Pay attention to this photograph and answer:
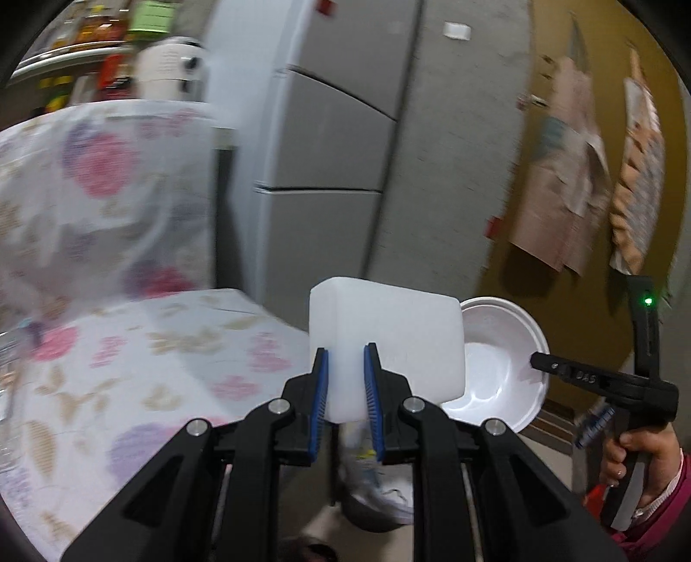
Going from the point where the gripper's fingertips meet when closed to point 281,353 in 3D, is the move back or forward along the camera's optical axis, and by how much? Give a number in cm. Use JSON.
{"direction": "forward", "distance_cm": 17.6}

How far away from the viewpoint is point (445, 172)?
83.1cm

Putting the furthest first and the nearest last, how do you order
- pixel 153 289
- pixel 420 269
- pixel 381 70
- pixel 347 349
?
1. pixel 420 269
2. pixel 381 70
3. pixel 153 289
4. pixel 347 349

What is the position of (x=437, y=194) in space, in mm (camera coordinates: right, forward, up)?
(331, 876, 349)

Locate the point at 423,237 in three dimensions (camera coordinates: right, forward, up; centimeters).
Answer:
(29.2, 95.7, 20.1)

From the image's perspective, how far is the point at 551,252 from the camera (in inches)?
23.24

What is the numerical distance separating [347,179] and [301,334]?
0.52 meters

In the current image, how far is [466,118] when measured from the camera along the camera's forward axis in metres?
0.72

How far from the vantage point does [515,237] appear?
25.01 inches

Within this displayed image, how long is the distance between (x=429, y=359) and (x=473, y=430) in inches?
3.12

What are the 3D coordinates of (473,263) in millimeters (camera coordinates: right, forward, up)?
(461, 876, 102)

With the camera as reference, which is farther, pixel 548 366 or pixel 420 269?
pixel 420 269

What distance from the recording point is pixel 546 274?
2.230 feet

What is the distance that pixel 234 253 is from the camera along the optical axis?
2.083 feet

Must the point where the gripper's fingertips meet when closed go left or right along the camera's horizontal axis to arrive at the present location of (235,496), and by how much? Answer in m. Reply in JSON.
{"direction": "left", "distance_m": 0.024}

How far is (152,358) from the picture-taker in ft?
0.84

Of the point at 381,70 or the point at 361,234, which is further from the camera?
the point at 361,234

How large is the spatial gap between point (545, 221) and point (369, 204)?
1.860ft

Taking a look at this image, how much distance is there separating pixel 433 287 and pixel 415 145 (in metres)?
0.54

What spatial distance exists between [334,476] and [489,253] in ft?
2.70

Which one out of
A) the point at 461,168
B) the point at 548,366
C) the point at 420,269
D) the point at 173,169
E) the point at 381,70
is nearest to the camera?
the point at 548,366

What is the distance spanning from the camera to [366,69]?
540 millimetres

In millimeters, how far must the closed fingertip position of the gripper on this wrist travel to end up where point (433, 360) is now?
54

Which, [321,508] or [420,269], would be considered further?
[420,269]

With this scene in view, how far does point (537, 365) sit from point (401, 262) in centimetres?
84.0

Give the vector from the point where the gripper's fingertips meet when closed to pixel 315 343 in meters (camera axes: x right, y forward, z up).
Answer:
(-0.015, 0.006, 0.008)

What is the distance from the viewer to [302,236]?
65.3cm
